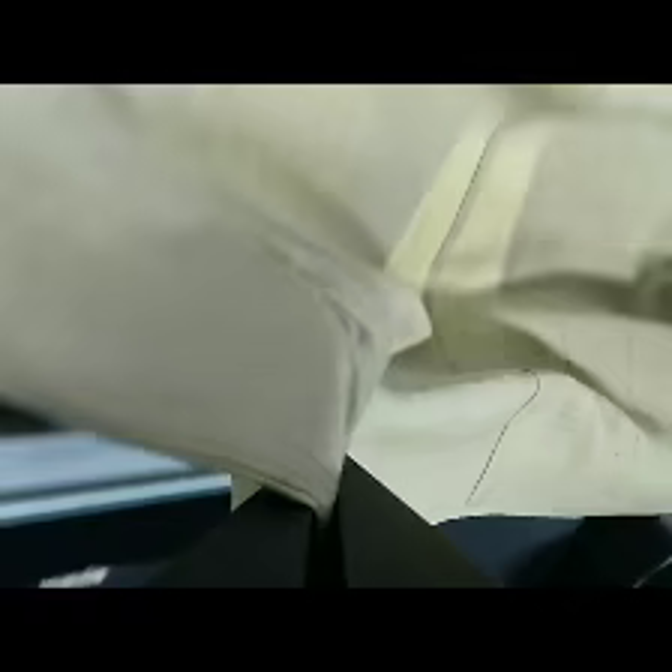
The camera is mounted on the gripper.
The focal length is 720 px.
Check: the point at <625, 547> nearer than 30 centimetres to camera? Answer: No.
Could you check if the point at <649, 568> is closer to the camera than 30 centimetres? Answer: No.
how far apart the point at <625, 547> and the point at <616, 538> Answer: About 0.8 centimetres.
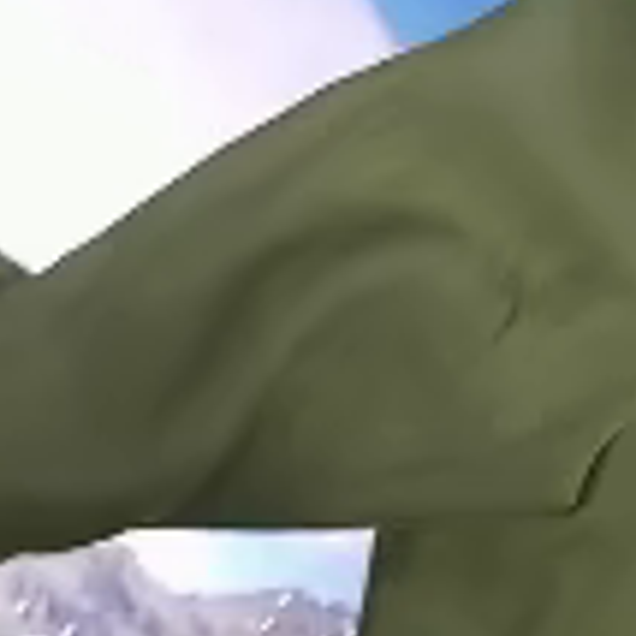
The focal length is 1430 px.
Check: the point at <312, 561> nearer than 92 centimetres to camera? Answer: Yes.
Could you check if the point at <323, 585> is closer to the camera than 20 centimetres? Answer: No.
how far apart the point at <413, 502> and the point at <312, 561> Answer: About 3.5 centimetres.
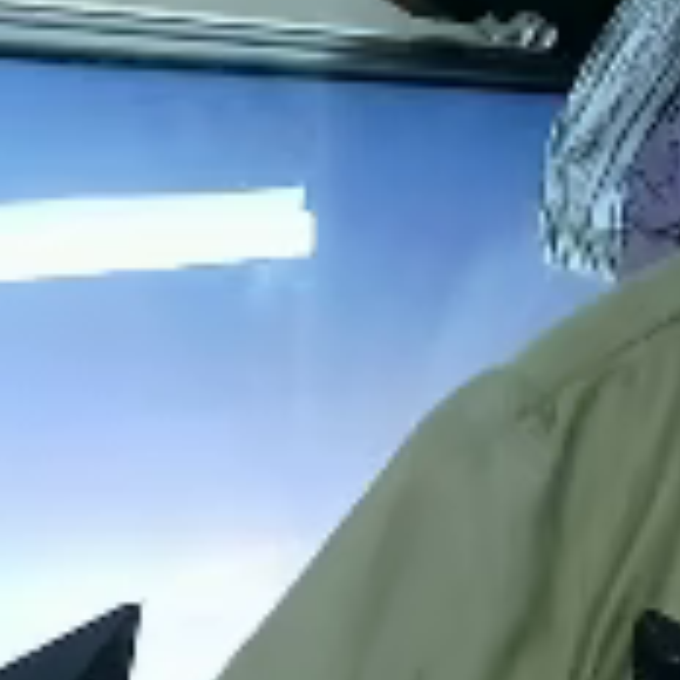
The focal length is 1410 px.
Check: the point at <243, 2> nearer than 270 centimetres to camera? Answer: Yes.
Could you check if the point at <243, 460> is closer to the camera than 200 centimetres? Answer: Yes.
how far apart the point at <61, 419> and the point at <595, 120> Answer: About 46.9 centimetres.
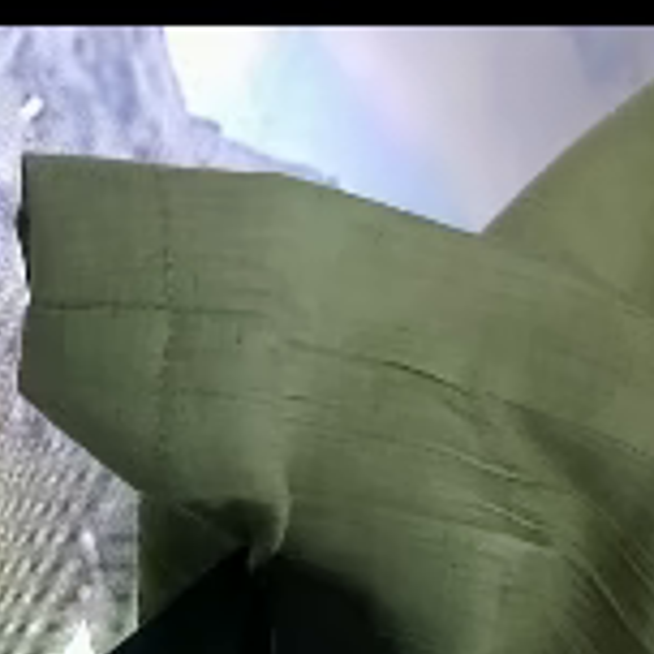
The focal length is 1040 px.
Check: the point at <428, 122> nearer than 12 centimetres to camera? Answer: No.
Could you check if the point at <441, 66> is closer to the camera than 9.7 centimetres? Answer: No.
how far apart the point at <217, 118> and the point at <200, 169> Answer: About 1.7 centimetres.
